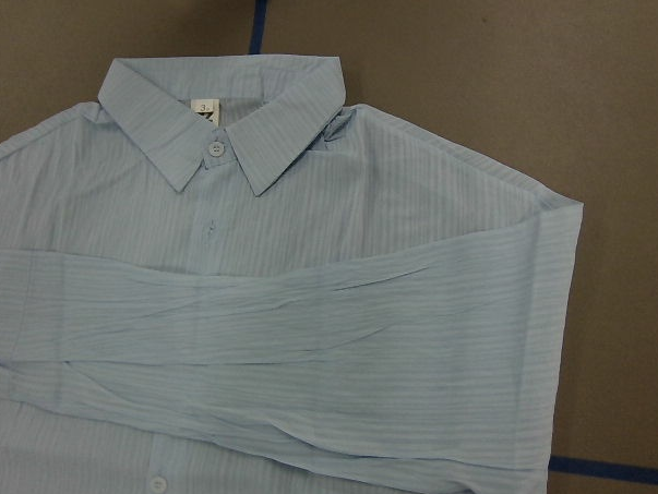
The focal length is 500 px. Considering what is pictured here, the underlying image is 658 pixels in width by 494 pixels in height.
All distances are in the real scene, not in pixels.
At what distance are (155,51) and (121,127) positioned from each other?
0.076 m

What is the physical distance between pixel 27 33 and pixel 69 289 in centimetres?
25.4

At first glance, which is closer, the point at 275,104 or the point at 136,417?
the point at 136,417

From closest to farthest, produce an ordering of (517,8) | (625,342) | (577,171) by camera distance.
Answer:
(625,342) → (577,171) → (517,8)

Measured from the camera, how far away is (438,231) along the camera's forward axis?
0.368m

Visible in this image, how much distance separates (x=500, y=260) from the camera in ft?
1.161

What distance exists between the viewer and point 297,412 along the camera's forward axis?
1.162ft

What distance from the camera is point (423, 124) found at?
388 millimetres

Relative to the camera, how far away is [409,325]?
0.357 metres

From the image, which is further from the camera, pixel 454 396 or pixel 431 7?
pixel 431 7

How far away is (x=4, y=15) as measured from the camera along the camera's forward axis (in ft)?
1.565

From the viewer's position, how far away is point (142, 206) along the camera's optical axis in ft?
1.349

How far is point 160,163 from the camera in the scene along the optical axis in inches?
16.30

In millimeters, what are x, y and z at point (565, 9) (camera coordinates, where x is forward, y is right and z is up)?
(388, 183, 184)

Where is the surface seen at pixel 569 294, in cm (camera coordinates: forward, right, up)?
(34.6, 16.4, -3.3)

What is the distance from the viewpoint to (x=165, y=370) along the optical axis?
1.241 ft

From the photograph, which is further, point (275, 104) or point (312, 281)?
point (275, 104)

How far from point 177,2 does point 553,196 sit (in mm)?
358

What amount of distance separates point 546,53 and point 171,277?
1.099 ft

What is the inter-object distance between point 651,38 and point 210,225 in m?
0.361

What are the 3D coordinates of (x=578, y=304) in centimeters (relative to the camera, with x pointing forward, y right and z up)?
(34.4, 16.9, -3.9)

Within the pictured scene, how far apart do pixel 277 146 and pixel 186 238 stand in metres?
0.103

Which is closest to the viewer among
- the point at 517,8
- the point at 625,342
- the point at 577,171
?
the point at 625,342
